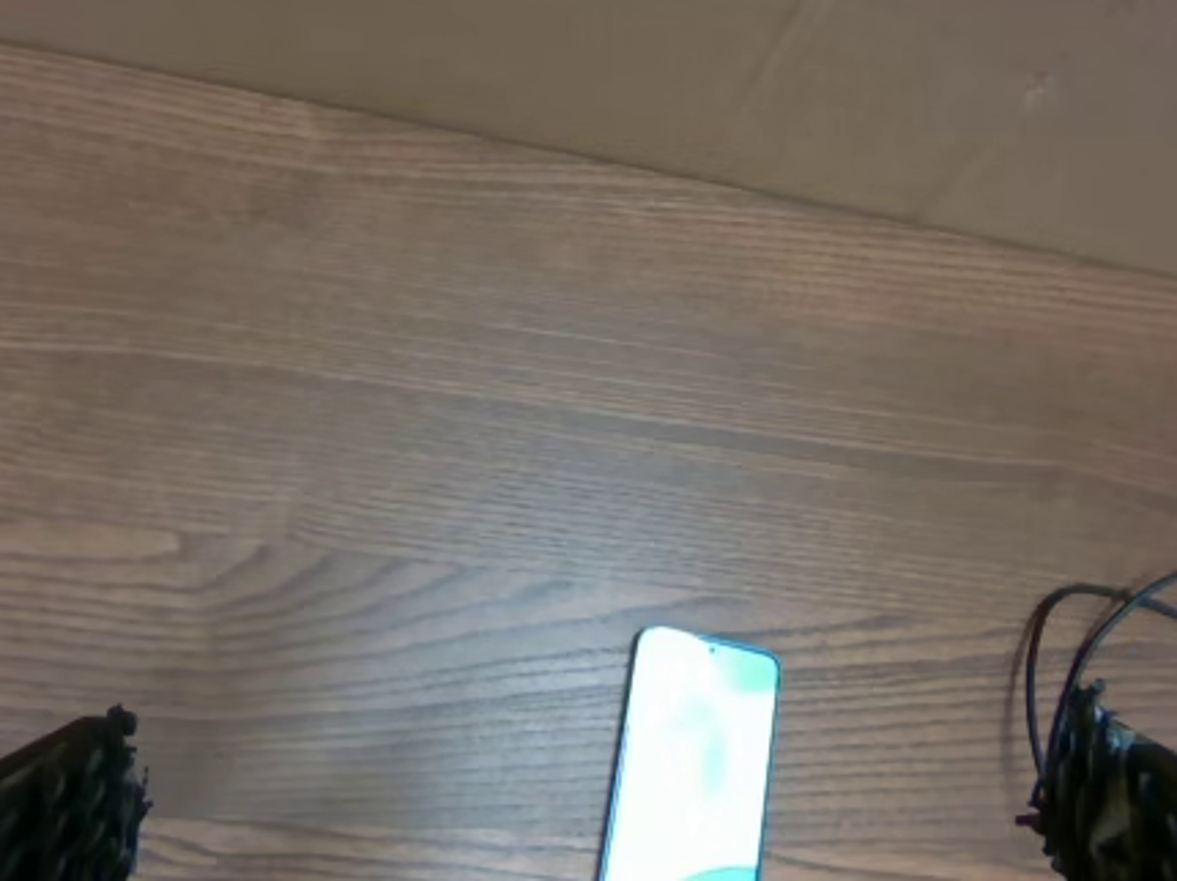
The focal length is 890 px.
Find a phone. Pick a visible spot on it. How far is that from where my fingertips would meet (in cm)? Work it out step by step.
Where the fingertips would meet: at (560, 770), depth ≈ 9.5 cm
Phone: at (680, 879), depth ≈ 40.7 cm
Forward = object depth - fingertip depth = 40.7 - 9.5 = 31.2 cm
Right of the fingertips ≈ 5.2 cm
Down from the fingertips ≈ 16.1 cm
Straight-line distance = √(forward² + right² + down²) = √(31.2² + 5.2² + 16.1²) = 35.5 cm
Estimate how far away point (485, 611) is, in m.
0.434
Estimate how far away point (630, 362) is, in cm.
49.6
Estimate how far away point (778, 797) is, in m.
0.437
